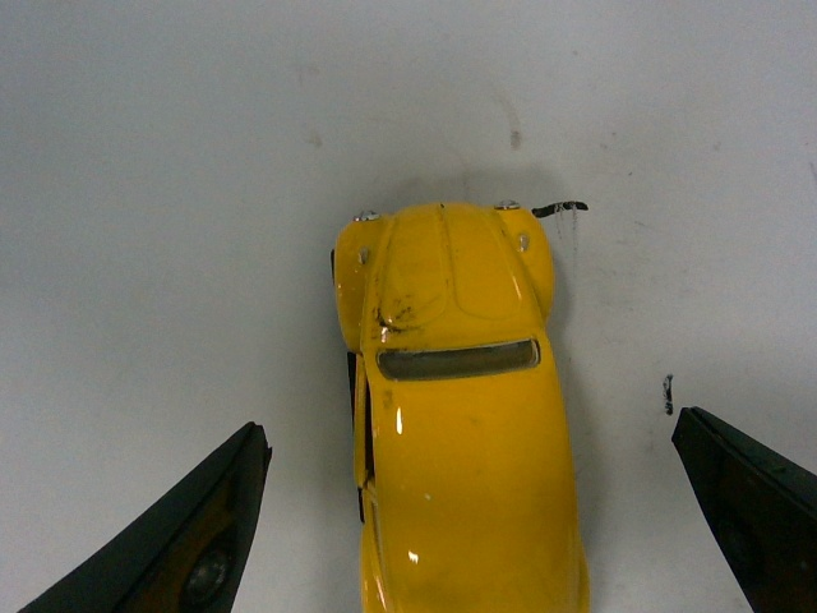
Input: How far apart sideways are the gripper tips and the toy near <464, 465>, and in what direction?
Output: right 0.2 centimeters
